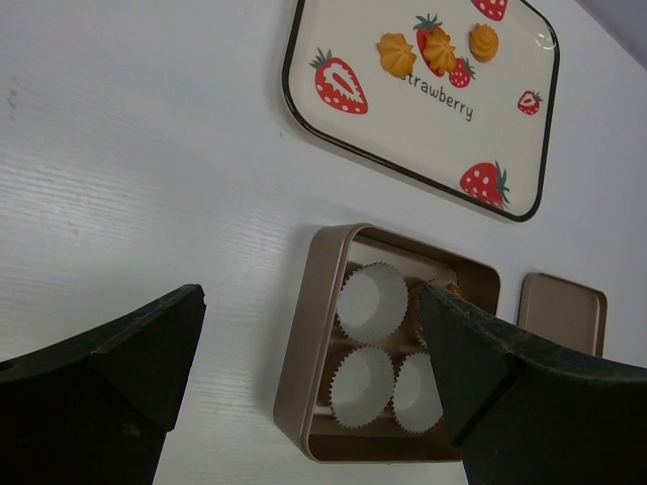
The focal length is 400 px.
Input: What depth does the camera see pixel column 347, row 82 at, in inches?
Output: 14.2 inches, roughly.
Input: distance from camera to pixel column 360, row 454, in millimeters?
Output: Estimated at 320 millimeters.
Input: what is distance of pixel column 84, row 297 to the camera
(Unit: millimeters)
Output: The depth is 263 millimeters.
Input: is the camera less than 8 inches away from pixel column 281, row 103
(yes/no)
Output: no
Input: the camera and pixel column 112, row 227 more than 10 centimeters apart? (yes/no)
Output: yes
